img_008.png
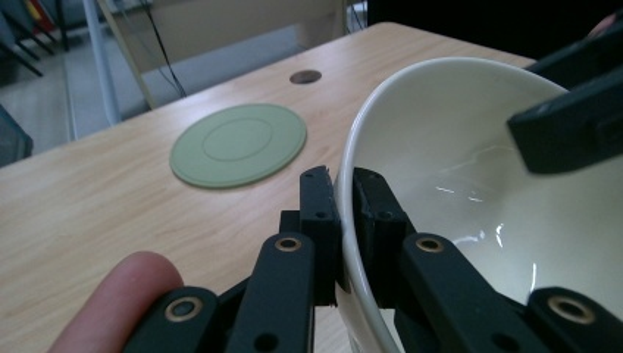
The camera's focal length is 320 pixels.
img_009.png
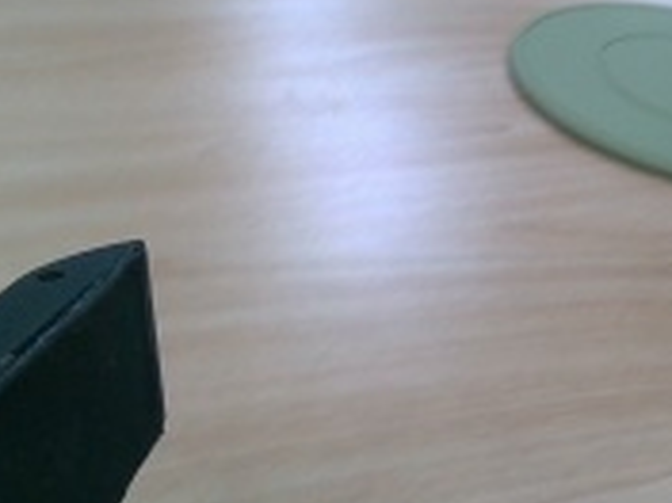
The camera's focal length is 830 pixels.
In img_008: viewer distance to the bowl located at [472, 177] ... 16.9 cm.
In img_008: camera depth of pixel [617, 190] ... 12.8 cm.
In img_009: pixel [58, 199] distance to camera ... 26.4 cm.
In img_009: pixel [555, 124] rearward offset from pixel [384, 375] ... 9.6 cm.
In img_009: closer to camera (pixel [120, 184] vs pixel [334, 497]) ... Pixel [334, 497].
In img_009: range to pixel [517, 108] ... 31.9 cm.
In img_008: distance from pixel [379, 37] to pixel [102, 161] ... 47.6 cm.
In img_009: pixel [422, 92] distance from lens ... 32.4 cm.
